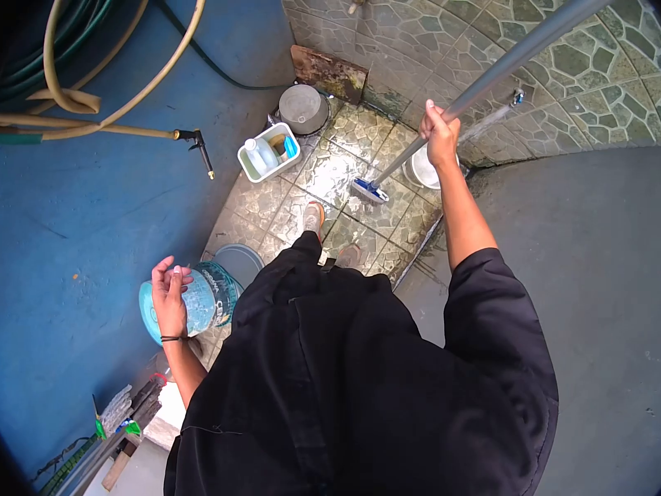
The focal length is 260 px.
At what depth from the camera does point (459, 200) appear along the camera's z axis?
37.0 centimetres

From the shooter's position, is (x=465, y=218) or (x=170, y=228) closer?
(x=465, y=218)

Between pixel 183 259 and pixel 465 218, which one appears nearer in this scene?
pixel 465 218

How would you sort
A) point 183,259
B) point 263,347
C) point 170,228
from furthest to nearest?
point 183,259 → point 170,228 → point 263,347

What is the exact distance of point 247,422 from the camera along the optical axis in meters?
0.181

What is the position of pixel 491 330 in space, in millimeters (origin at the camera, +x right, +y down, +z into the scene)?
(192, 98, 250)

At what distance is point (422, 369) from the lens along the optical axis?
21.3 centimetres

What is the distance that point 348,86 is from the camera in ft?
3.465

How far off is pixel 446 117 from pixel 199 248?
56.45 inches

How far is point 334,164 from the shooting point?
1.310 meters

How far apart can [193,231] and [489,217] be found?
1388 millimetres

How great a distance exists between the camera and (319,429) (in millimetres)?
161

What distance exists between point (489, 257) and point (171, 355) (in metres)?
0.517

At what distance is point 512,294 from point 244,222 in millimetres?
1363

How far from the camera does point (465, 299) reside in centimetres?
32.9

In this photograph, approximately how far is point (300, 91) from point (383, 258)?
99.8 cm

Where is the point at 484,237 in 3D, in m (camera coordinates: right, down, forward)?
(0.239, -0.018, 0.346)

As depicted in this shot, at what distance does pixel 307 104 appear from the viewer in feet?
3.473

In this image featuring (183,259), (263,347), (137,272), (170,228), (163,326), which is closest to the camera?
(263,347)

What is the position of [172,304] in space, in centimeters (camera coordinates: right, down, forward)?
(-24.9, 8.6, 33.8)

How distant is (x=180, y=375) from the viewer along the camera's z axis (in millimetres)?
320

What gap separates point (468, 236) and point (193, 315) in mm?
957

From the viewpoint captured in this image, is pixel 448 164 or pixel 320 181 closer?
pixel 448 164
